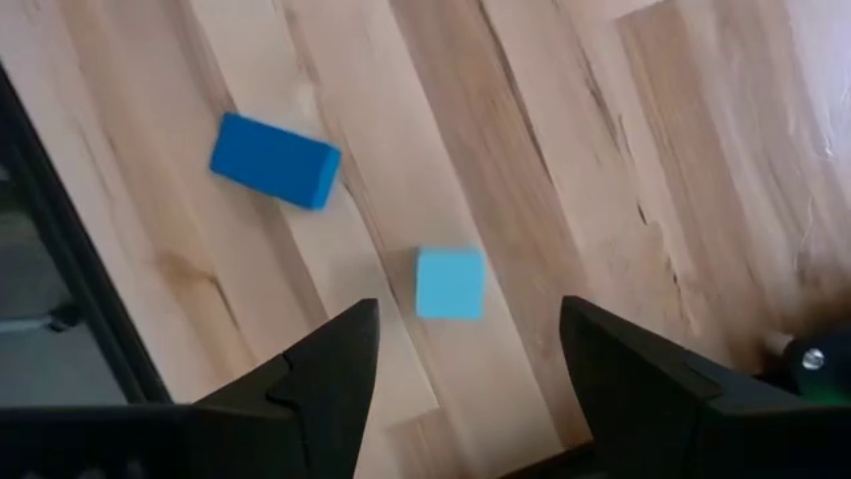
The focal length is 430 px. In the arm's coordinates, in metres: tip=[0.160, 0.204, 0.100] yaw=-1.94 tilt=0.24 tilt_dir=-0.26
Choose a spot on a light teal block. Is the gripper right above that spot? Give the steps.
Light teal block: at (450, 266)
Spot straight below the gripper: (462, 259)
Offset right in the image ~ -0.005 m
Offset up in the image ~ -0.003 m
Image right, in the arm's axes = (cos(yaw), sin(yaw)) = (cos(-1.94), sin(-1.94)) = (-0.361, -0.933)
Image up, in the arm's axes = (-sin(yaw), cos(yaw)) = (0.933, -0.361)
Move = offset right * image right + offset up * image up = -0.005 * (-0.361, -0.933) + (-0.003) * (0.933, -0.361) = (-0.001, 0.006) m
Goal = tip + move = (0.160, 0.204) + (-0.001, 0.006) = (0.159, 0.210) m
Distance to move = sqrt((-0.001)**2 + 0.006**2) = 0.006 m
Lined up (within 0.02 m)? 0.006 < 0.02, so yes
